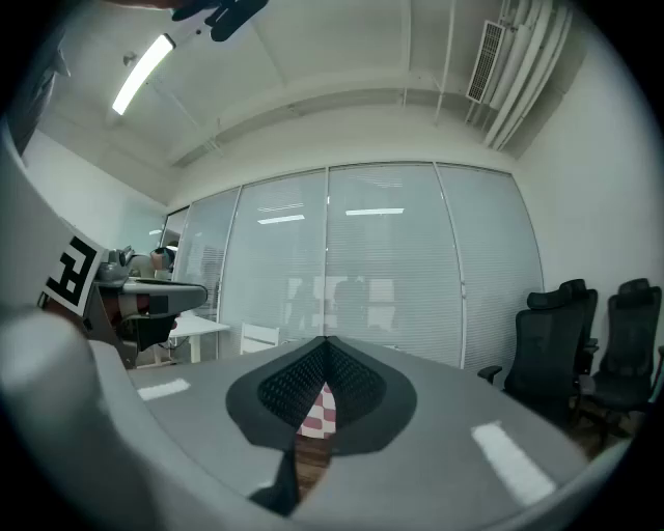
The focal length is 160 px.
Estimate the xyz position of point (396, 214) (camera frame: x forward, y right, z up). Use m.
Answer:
(1.172, 0.533, 0.377)

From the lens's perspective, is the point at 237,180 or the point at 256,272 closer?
the point at 256,272

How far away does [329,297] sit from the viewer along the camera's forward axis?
1139 mm

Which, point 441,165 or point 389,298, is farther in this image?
point 441,165

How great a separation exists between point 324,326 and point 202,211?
2038 mm

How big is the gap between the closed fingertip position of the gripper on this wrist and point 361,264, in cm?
106.4

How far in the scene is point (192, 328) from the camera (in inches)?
36.63

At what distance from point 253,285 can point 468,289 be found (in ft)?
5.66

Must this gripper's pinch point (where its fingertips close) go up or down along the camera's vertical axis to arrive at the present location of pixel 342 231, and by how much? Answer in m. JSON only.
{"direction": "up", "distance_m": 0.287}

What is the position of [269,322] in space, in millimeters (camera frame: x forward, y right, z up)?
(1179, -493, -493)

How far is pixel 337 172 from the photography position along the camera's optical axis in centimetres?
137.0

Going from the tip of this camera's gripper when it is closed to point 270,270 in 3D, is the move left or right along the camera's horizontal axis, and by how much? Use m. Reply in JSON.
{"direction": "left", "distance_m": 0.499}

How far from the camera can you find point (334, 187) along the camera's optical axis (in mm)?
1338

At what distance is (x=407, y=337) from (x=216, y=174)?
2874 millimetres

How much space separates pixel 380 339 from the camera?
1.00 metres

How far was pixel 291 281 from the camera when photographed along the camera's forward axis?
1.22 metres

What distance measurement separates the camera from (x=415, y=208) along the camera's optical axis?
1.15 m

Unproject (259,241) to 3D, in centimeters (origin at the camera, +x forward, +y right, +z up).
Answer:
(136.1, -64.3, 18.4)

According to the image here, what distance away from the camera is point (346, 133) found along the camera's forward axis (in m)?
1.47

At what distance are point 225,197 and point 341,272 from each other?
1642 millimetres

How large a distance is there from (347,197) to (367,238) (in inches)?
16.22

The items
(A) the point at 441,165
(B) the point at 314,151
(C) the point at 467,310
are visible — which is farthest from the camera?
(B) the point at 314,151

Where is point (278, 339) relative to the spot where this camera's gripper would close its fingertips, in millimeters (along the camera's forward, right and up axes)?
(908, -358, -503)

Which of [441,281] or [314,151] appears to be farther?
[314,151]

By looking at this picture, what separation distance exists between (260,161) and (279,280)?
4.809ft

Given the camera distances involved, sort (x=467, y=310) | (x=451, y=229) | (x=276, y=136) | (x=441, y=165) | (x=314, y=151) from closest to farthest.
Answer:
(x=467, y=310)
(x=451, y=229)
(x=441, y=165)
(x=314, y=151)
(x=276, y=136)

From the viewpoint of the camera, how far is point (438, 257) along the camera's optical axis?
3.402 feet
